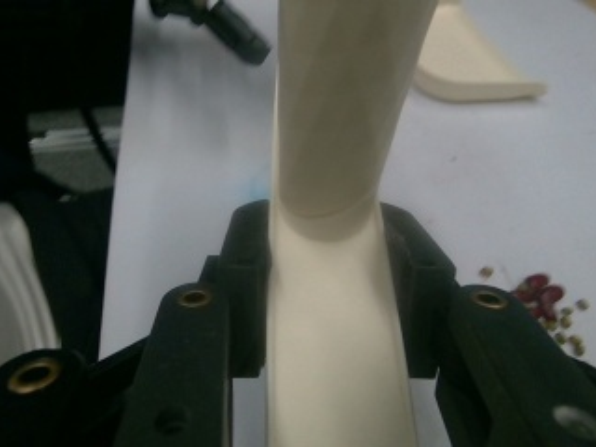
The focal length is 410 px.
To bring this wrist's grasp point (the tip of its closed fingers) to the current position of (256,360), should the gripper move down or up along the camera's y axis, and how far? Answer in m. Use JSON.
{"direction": "down", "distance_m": 0.019}

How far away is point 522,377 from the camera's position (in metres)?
0.056

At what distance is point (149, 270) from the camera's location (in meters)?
0.206

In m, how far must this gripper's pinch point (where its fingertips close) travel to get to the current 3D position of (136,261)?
0.133

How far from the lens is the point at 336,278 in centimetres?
9.0

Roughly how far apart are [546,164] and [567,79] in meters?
0.131

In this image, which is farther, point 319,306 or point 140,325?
point 140,325

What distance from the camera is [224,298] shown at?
0.239 ft

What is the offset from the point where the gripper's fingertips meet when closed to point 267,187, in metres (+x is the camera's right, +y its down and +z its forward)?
(-0.025, -0.031, 0.137)

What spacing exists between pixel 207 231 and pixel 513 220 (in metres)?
0.180

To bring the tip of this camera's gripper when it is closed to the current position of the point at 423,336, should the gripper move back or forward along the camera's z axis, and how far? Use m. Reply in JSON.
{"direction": "back", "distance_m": 0.030}

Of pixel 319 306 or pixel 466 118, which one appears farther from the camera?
pixel 466 118

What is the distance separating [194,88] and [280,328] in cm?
27.6

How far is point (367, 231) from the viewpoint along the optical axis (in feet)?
0.321

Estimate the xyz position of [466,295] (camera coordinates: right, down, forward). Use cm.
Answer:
(3.1, 1.3, 7.5)

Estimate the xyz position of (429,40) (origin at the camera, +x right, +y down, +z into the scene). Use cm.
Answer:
(12.4, -17.4, 38.5)

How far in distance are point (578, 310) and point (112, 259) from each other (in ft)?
0.791

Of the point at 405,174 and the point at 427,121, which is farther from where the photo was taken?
the point at 427,121

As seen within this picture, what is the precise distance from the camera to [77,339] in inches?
9.06

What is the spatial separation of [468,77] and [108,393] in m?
0.363

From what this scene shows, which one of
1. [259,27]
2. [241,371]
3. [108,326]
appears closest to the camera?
[241,371]

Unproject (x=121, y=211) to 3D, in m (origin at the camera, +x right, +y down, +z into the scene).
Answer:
(-0.102, -0.007, 0.231)

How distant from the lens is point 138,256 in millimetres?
212

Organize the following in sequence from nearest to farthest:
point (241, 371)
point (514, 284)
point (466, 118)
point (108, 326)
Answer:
point (241, 371) → point (108, 326) → point (514, 284) → point (466, 118)

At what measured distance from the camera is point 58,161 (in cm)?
125.3

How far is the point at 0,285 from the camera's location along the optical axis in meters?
0.233

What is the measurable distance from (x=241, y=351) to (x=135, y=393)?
0.101 ft
